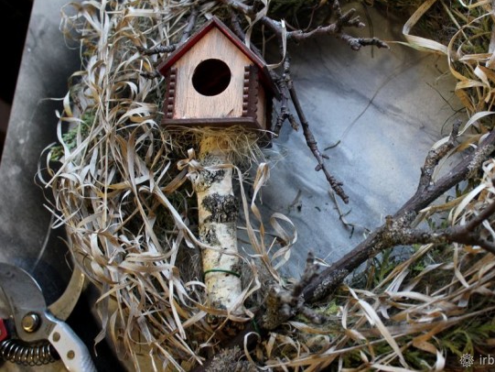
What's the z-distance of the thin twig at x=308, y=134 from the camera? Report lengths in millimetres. Around 709 mm.
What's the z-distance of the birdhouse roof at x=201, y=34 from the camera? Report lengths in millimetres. Around 683 mm.
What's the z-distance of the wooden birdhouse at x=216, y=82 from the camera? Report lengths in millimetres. Around 726 mm.
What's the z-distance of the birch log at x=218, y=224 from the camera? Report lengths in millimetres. Around 684 mm.
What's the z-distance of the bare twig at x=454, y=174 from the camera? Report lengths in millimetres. Around 659 mm.
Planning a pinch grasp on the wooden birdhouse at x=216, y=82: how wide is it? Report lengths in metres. roughly 0.064 m
